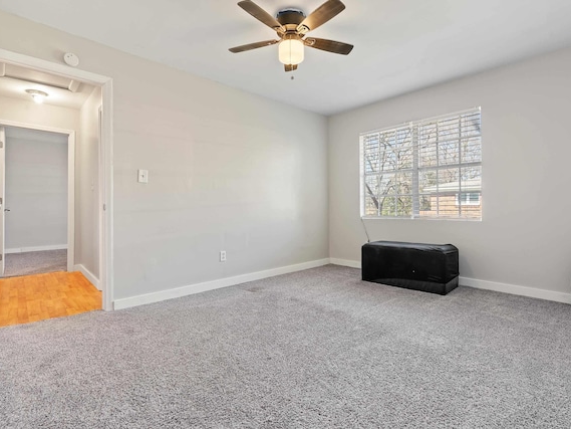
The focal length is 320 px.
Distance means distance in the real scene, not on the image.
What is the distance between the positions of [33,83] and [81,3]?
2.07 meters

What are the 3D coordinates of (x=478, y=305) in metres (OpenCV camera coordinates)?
(1.80, 0.85, 2.96)

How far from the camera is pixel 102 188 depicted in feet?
9.93

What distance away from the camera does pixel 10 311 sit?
2979mm

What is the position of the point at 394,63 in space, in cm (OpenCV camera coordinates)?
(113, -155, 328)

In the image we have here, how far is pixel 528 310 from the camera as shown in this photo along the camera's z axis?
279cm

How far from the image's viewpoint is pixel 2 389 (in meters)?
1.68

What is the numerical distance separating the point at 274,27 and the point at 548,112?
2.79 meters

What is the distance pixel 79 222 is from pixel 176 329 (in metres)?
3.24

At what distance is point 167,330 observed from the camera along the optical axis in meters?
2.47

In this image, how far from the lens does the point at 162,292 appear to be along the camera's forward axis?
3281mm

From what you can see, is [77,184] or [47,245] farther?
[47,245]

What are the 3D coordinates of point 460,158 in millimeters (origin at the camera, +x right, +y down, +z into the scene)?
(2067, -664, 3749)

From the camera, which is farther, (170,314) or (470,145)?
(470,145)

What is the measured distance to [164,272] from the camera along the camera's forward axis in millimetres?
3320

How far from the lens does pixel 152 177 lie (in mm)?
3233

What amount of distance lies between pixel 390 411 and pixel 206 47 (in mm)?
3113

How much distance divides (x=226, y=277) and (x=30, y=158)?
5.70 metres

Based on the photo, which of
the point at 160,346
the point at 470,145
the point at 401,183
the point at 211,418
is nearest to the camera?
the point at 211,418

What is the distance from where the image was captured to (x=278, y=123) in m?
4.48

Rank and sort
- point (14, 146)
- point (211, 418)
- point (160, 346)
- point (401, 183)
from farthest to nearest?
point (14, 146)
point (401, 183)
point (160, 346)
point (211, 418)

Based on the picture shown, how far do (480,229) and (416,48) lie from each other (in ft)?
6.81

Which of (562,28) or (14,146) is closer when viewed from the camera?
(562,28)
